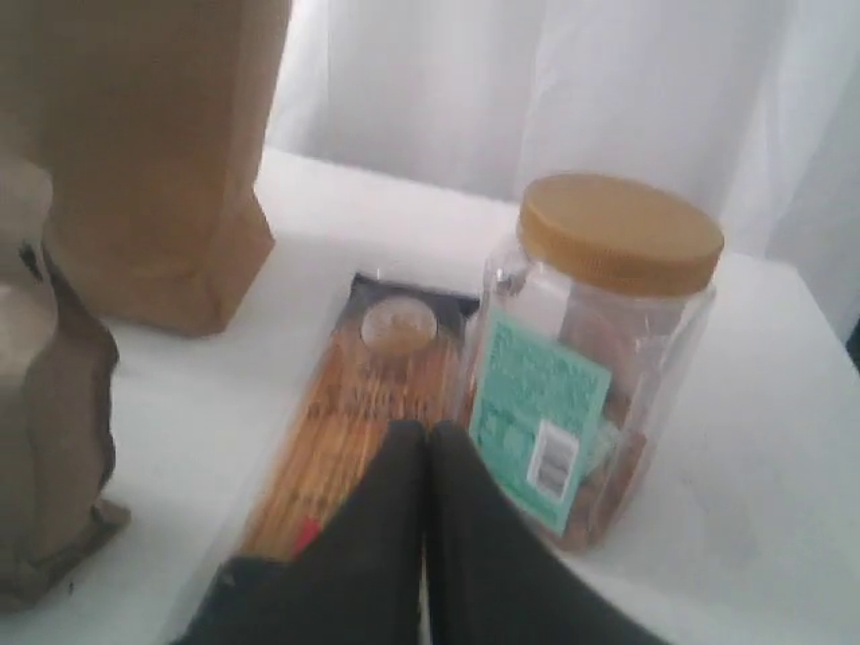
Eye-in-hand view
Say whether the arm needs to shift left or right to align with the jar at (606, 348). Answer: Going by the photo, right.
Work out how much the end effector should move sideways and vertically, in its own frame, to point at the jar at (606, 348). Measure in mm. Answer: Move the gripper 82 mm right and 54 mm down.
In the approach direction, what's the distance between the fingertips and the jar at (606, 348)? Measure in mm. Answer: 165 mm more.
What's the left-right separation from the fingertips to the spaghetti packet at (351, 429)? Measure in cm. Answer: That's 3.9 cm left.
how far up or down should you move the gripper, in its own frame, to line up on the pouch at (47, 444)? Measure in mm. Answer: You'd move 75 mm down.
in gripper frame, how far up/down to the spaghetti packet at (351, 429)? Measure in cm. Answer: You'd move 12.4 cm down.
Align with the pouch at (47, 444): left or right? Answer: Left, judging by the image.
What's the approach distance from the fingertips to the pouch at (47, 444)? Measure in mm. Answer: Around 125 mm forward.
